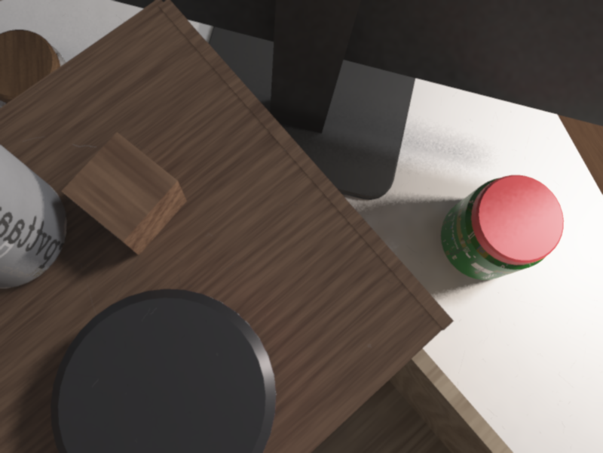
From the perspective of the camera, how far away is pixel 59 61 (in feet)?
1.58

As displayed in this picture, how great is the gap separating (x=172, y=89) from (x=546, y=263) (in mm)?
459

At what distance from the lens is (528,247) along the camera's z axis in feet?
1.67

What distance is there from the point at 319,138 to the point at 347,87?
0.210 ft

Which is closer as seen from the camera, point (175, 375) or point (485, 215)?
point (175, 375)

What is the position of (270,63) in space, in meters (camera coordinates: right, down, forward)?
(-0.033, -0.169, 0.623)

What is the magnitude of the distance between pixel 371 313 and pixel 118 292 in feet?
0.38

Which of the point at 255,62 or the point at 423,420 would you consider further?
the point at 255,62

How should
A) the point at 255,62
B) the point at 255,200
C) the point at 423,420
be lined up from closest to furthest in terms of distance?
the point at 255,200
the point at 423,420
the point at 255,62

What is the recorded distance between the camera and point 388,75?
2.069ft

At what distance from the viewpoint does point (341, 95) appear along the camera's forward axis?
622mm

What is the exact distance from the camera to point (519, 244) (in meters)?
0.51

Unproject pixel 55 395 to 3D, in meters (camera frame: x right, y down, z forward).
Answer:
(-0.092, 0.064, 0.225)

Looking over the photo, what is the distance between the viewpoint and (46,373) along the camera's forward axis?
0.845ft

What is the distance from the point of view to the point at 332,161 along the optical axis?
23.85 inches

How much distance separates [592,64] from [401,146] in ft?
0.73

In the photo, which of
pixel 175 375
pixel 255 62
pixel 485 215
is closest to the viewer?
pixel 175 375

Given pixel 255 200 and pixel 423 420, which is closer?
pixel 255 200

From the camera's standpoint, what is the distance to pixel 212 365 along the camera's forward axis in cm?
22.9

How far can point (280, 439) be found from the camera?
0.26 metres

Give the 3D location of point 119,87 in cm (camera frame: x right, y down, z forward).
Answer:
(-8.7, -6.7, 28.7)

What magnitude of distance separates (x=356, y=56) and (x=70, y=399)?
37.1cm

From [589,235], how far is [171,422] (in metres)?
0.53
